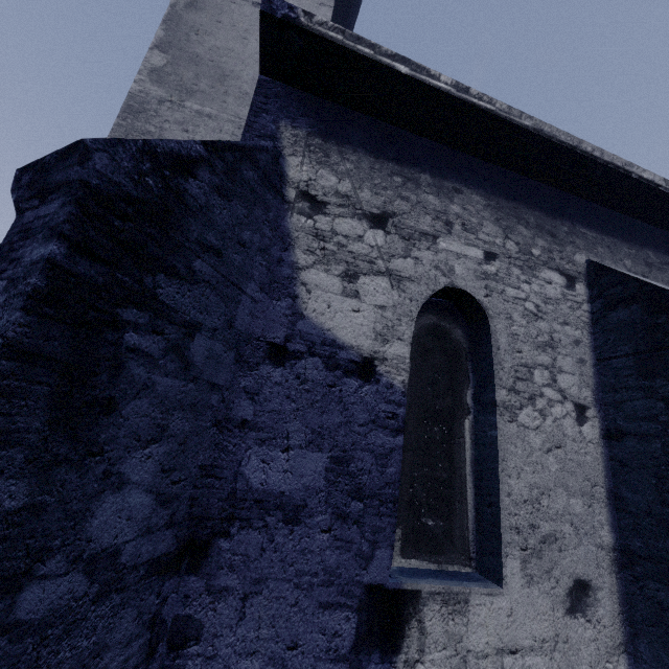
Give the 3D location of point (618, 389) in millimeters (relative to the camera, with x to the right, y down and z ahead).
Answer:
(2913, 563, 3434)

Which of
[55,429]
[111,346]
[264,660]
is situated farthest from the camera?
[264,660]

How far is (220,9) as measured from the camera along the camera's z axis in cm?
677

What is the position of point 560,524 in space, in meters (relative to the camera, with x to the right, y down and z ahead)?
(2.06, 1.73, 3.04)

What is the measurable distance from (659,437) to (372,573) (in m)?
2.83

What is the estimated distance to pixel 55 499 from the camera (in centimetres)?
153

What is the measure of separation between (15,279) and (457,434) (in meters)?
3.50

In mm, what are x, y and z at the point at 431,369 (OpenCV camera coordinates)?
(1002, 363, 3465)

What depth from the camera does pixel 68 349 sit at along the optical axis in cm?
157

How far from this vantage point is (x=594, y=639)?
112 inches

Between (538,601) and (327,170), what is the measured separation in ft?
14.1

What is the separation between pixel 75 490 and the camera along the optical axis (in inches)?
63.3

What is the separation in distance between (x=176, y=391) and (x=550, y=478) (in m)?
3.35

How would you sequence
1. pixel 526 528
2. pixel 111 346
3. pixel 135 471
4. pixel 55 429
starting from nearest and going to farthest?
pixel 55 429 → pixel 111 346 → pixel 135 471 → pixel 526 528

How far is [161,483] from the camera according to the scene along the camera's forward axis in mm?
2043

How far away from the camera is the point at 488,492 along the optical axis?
308 cm

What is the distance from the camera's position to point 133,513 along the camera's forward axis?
1882mm

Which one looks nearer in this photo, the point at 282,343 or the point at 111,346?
the point at 111,346

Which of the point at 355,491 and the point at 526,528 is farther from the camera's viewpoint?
the point at 526,528

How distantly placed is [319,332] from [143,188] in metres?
1.60

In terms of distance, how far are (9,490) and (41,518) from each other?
0.20 meters

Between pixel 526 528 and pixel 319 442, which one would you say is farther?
pixel 526 528

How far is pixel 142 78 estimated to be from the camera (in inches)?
230
